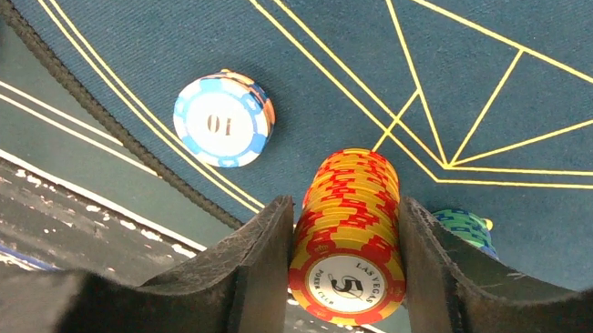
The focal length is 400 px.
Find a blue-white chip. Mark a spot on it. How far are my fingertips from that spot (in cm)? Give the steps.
Where the fingertips would meet: at (345, 227), depth: about 14.8 cm
Blue-white chip: at (221, 120), depth: about 16.4 cm
Forward = object depth - fingertip depth = 16.4 - 14.8 = 1.6 cm
Right of the fingertips: about -5.1 cm
Down from the fingertips: about -4.1 cm
Total distance = sqrt(forward^2 + right^2 + down^2) = sqrt(1.6^2 + (-5.1)^2 + (-4.1)^2) = 6.7 cm
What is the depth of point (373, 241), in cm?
12.6
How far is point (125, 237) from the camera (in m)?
0.227
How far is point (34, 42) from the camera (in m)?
0.172
